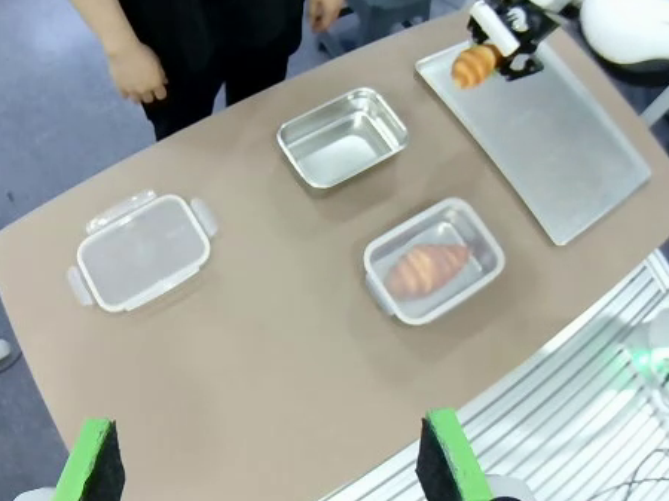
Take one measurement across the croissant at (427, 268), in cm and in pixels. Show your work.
Real size ≈ 7.0 cm
Edges: (413, 247), (439, 287)
Apparent size = √((439 - 413)² + (287 - 247)²) = 48 px
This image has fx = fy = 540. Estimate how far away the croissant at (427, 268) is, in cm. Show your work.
Distance from the camera = focal length · real size / apparent size = 540 · 7.0 / 48 = 78.8 cm
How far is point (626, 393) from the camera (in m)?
0.860
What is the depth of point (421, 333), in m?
0.760
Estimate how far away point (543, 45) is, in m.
0.925
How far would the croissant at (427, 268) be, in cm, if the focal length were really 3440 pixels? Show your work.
Distance from the camera = focal length · real size / apparent size = 3440 · 7.0 / 48 = 501.7 cm
